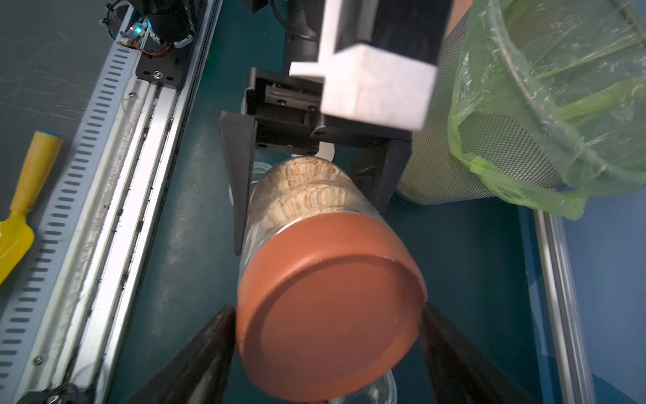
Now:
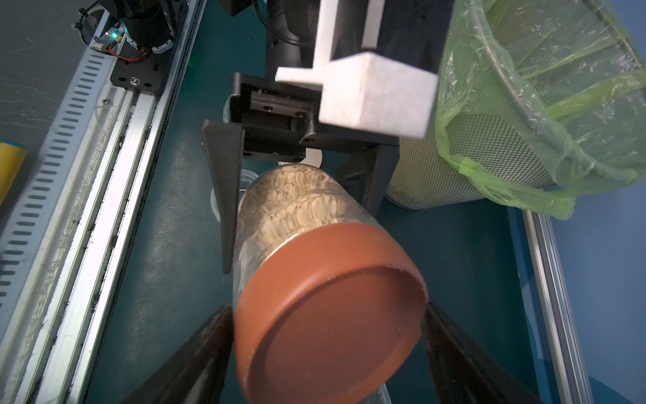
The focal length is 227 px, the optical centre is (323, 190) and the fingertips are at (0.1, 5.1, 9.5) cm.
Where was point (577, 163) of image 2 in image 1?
[588, 165]
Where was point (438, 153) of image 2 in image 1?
[450, 151]
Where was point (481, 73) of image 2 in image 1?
[496, 75]
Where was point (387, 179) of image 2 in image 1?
[398, 175]
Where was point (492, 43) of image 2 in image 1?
[508, 46]
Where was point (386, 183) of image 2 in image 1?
[396, 178]
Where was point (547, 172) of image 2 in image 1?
[558, 173]
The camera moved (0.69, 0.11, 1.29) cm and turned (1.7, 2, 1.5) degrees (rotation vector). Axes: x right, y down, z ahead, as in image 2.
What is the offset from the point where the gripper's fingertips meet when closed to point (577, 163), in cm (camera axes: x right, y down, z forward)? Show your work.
In image 1: (588, 165)
Lens distortion: small
Without the rotation = (588, 165) rotated by (-1.7, -2, -1.5) degrees = (569, 166)
Disparity in x = 569 − 577 = -8 px, too small to triangulate
Depth by eye ≈ 18.7 cm
Right of the camera ≈ 21.1 cm
Down from the camera ≈ -2.0 cm
From the fingertips = (right, down, depth) − fingertips = (21.1, -2.0, 18.7) − (0.1, 5.1, 9.5) = (21.0, -7.1, 9.2) cm
Between the fingers? no
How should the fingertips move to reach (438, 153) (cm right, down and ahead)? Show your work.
In image 1: (450, 151)
Lens distortion: small
Without the rotation = (450, 151) rotated by (-1.7, -2, -1.5) degrees = (438, 155)
Disparity in y = 155 − 153 = 2 px, too small to triangulate
Depth by eye ≈ 27.9 cm
Right of the camera ≈ 14.2 cm
Down from the camera ≈ -4.3 cm
From the fingertips = (right, down, depth) − fingertips = (14.2, -4.3, 27.9) − (0.1, 5.1, 9.5) = (14.1, -9.4, 18.4) cm
Between the fingers? no
